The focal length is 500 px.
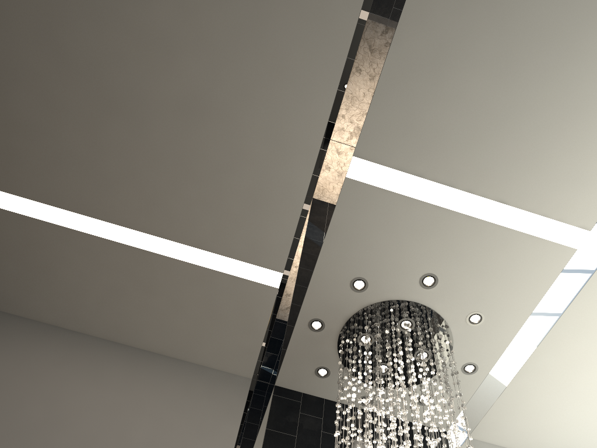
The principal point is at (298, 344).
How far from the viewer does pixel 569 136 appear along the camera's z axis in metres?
4.20

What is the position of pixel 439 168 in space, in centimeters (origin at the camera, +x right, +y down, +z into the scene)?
(125, -157, 448)

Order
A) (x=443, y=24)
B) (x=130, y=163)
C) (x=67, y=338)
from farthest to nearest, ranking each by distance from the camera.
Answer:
(x=67, y=338), (x=130, y=163), (x=443, y=24)

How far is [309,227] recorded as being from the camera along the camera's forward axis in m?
4.96

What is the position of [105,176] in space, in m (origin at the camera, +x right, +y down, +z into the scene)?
(-1.86, -1.62, 4.85)

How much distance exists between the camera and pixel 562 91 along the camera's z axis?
13.1 ft

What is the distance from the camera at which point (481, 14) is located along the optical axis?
12.3 feet

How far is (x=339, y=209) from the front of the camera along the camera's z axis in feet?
15.8

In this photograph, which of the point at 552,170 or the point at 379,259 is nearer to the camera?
the point at 552,170

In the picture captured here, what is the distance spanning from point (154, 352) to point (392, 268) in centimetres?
307

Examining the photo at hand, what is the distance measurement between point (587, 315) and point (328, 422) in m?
3.06

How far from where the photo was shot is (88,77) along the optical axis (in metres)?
4.30

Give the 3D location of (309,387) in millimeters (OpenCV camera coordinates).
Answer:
(143, 538, 6328)

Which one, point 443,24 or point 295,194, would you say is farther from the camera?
point 295,194

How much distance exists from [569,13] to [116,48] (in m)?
3.51

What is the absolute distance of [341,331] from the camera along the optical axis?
5.71 metres

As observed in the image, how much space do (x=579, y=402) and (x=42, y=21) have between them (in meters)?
6.66

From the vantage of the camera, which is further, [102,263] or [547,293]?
[102,263]

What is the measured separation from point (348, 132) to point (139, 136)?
189 cm

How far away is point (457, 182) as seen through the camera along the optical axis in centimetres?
454

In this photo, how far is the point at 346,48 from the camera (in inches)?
156

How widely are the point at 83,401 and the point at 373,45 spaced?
439 cm

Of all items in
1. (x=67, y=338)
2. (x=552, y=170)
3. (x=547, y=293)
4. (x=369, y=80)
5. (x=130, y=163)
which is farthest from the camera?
(x=67, y=338)
